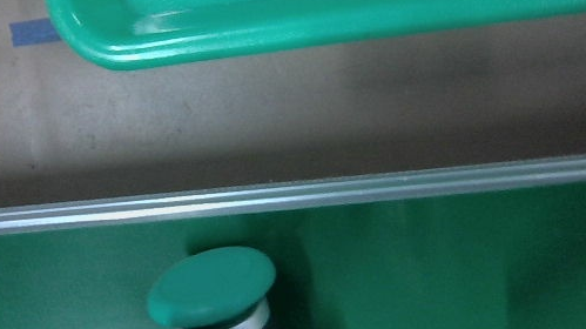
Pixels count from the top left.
What's the distance to the green button at pixel column 213, row 284 from the camera position? Don't use digits.
=> Sixteen centimetres.
How long does the green button at pixel column 213, row 284 measure from end to end? Don't use digits.
=> Four centimetres.
